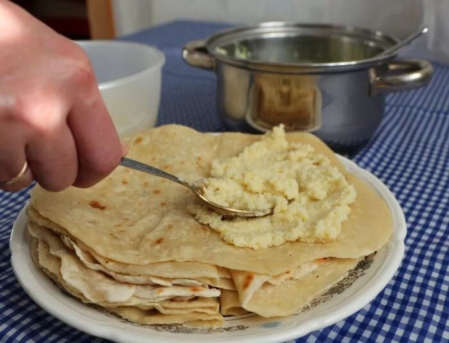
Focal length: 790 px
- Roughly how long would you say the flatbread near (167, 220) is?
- The span of the flatbread near (167, 220) along its longest direction is 0.258 m.
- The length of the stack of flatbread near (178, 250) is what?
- In real life, the stack of flatbread near (178, 250) is about 0.239 m long.
